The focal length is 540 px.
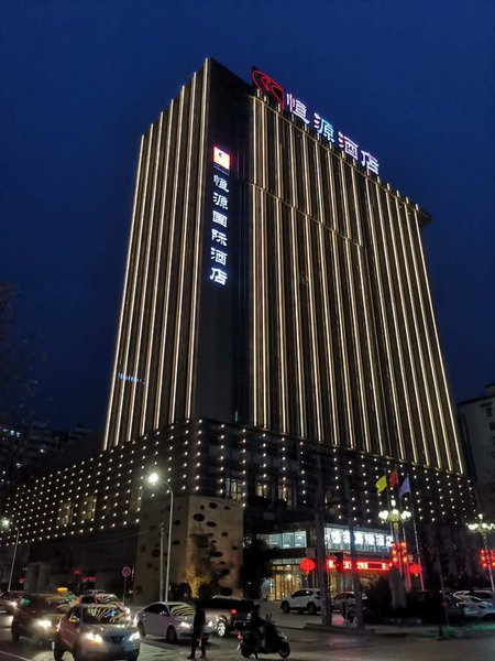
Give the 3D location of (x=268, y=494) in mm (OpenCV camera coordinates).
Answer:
(2656, 20223, 66375)

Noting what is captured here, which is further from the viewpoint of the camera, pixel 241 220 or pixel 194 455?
pixel 241 220

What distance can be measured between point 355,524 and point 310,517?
6669mm

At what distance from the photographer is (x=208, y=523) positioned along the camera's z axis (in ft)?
191

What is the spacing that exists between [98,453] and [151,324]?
68.3 feet

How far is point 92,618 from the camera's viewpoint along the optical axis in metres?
16.5

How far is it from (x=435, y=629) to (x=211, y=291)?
49888 mm

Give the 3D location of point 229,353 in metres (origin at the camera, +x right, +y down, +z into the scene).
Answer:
(-2.37, 2.94, 69.88)

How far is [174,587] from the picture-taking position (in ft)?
151

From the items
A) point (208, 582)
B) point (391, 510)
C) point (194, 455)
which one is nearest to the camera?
point (391, 510)

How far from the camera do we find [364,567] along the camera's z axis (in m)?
59.0

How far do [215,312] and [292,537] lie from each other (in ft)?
95.6

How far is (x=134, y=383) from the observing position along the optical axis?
77188 mm

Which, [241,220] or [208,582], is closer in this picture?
[208,582]

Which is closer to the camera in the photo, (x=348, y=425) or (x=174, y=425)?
(x=174, y=425)

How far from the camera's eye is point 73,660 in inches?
679

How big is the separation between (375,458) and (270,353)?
23.2m

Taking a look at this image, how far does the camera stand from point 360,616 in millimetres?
27812

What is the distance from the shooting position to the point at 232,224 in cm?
7762

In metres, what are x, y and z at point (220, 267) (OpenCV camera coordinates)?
(-3.65, -8.58, 72.69)

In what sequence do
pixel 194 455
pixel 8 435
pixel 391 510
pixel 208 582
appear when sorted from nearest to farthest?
pixel 8 435 < pixel 391 510 < pixel 208 582 < pixel 194 455

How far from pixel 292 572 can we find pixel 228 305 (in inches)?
1318

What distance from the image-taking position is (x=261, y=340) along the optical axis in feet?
239
